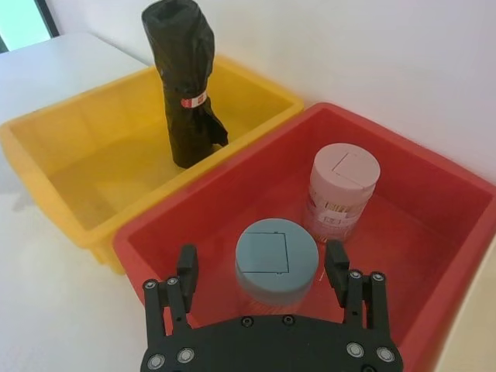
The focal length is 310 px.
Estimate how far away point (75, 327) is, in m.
0.234
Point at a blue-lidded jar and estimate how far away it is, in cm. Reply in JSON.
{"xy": [277, 260], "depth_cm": 17.4}
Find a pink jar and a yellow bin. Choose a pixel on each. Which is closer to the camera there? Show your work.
Pink jar: pixel (343, 186), depth ~ 21.8 cm
Yellow bin: pixel (93, 132), depth ~ 33.9 cm
Comparison: 21.8 < 33.9
Closer to the camera: pink jar
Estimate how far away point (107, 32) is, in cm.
55.1
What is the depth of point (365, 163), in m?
0.230
